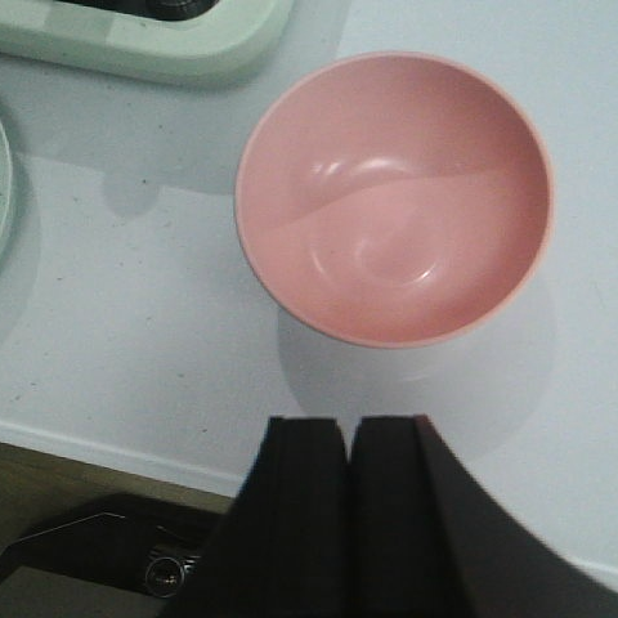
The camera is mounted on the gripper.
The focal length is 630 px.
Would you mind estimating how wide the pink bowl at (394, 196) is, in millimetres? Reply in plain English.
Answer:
Edge to edge, the pink bowl at (394, 196) spans 134 mm.
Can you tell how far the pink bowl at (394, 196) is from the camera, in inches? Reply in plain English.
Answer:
The distance from the camera to the pink bowl at (394, 196) is 12.5 in.
